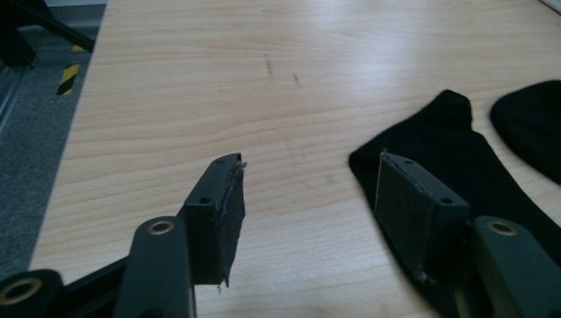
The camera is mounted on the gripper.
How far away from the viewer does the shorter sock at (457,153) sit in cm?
18.8 cm
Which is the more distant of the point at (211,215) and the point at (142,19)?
the point at (142,19)
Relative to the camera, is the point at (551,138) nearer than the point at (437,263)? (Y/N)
N
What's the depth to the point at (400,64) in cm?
26.0 cm
